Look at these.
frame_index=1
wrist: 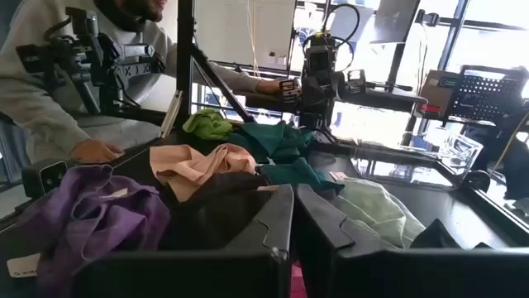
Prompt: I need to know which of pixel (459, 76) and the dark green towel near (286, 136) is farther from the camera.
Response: Looks like pixel (459, 76).

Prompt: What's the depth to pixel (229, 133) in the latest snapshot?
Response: Roughly 702 mm from the viewpoint.

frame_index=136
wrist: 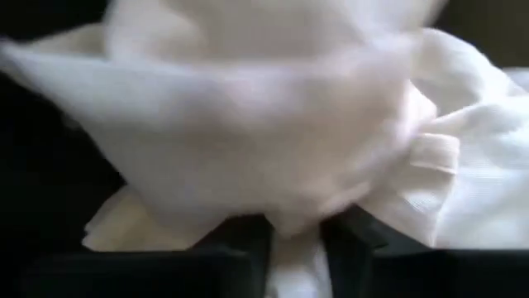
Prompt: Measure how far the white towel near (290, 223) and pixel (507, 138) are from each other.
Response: Best guess: 88 mm.

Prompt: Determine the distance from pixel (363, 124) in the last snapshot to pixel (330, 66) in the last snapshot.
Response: Roughly 22 mm.

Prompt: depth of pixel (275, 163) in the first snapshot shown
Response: The camera is 616 mm from pixel (275, 163) in the first snapshot shown.

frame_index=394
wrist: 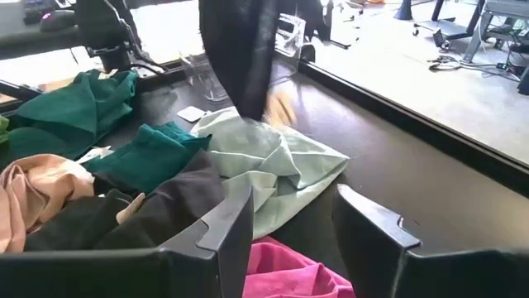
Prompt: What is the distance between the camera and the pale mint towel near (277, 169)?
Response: Close to 325 mm.

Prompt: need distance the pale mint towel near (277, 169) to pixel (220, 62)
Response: The distance is about 142 mm.

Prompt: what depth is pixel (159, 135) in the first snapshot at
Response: Approximately 677 mm.

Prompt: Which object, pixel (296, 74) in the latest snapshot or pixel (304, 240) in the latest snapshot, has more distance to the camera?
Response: Looks like pixel (296, 74) in the latest snapshot.

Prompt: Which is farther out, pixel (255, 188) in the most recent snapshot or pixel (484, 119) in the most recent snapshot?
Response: It's pixel (484, 119) in the most recent snapshot.

